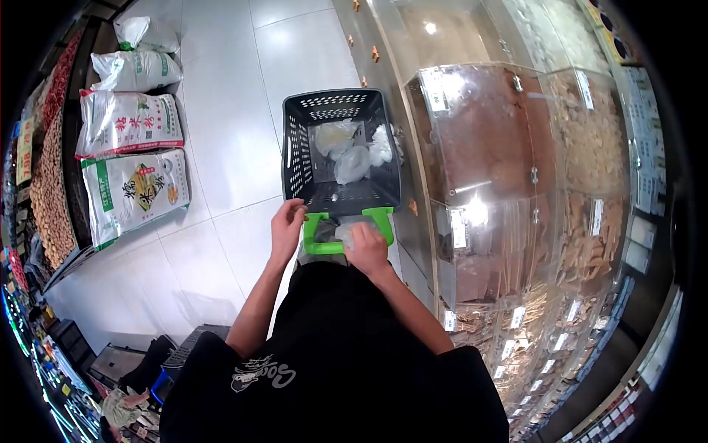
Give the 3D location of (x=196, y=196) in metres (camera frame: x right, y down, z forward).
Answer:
(-0.995, -0.253, 1.297)

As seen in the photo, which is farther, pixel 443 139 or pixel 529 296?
pixel 529 296

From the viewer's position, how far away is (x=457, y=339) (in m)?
0.75

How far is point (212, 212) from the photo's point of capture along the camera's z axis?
1.34 m

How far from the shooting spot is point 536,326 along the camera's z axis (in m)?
0.57

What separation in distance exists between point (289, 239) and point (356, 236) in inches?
5.44

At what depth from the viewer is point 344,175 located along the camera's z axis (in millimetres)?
1074

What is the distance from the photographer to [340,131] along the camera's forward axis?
1.03 metres

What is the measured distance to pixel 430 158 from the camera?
1.927 ft

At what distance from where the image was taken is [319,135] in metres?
1.06

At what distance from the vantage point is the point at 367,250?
0.47 metres

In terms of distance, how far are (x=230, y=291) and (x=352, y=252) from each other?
1.40 m

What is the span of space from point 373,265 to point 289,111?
67.1cm

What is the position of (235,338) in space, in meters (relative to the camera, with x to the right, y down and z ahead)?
(-0.202, 0.199, 0.364)

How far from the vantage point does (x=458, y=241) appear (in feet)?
1.70

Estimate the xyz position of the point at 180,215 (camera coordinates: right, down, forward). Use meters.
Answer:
(-1.144, -0.129, 1.309)

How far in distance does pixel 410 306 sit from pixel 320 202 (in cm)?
51.1

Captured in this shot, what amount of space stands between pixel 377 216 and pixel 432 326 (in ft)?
1.18

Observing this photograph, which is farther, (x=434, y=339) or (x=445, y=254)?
(x=445, y=254)

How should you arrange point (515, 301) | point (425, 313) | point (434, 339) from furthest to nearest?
point (515, 301), point (425, 313), point (434, 339)

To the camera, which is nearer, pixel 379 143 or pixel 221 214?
pixel 379 143

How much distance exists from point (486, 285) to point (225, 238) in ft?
4.87

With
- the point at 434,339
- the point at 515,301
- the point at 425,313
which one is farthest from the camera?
the point at 515,301
